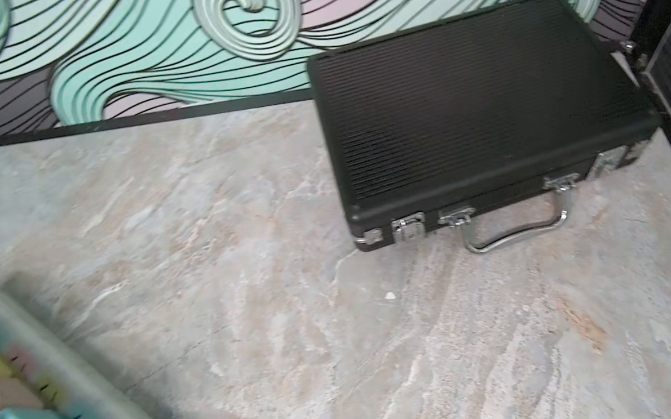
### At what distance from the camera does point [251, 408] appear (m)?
0.324 m

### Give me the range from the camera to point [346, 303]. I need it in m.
0.352 m

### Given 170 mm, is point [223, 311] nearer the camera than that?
no

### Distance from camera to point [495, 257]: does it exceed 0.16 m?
yes

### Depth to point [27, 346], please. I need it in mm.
365 mm

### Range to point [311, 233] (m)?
0.401 m

